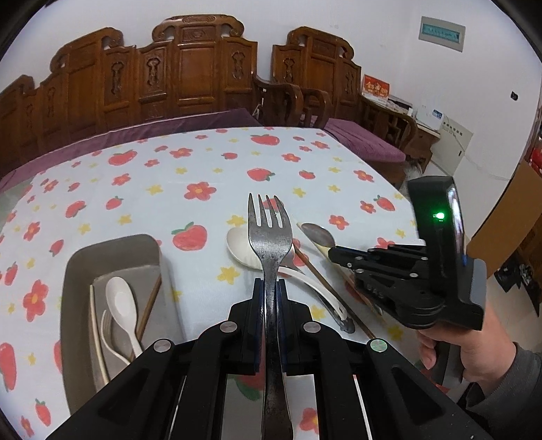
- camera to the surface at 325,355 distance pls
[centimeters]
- 6.0 cm.
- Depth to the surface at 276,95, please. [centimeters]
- That's 84.2 cm.
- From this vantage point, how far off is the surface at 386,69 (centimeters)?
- Its depth is about 126.1 cm.
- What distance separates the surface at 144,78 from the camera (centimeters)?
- 82.9 cm or so.
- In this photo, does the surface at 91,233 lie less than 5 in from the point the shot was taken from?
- no
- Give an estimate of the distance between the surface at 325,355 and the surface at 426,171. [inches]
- Estimated: 76.8 in.
